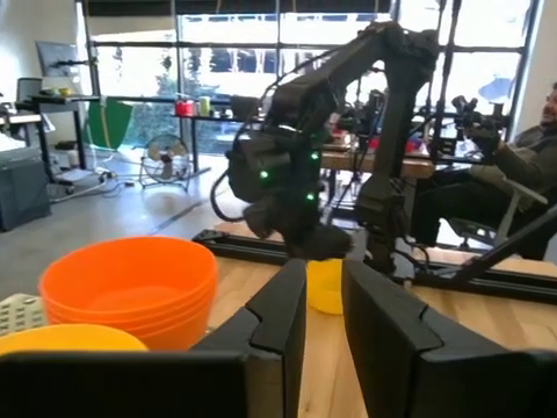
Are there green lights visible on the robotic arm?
Yes, there are.

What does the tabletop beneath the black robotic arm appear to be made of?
The tabletop appears to be made of light-coloured wood.

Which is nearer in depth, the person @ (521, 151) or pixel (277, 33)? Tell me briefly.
Of the person @ (521, 151) and pixel (277, 33), the camera is closer to the person @ (521, 151).

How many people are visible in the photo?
One person.

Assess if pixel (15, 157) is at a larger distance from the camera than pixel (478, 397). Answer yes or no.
yes

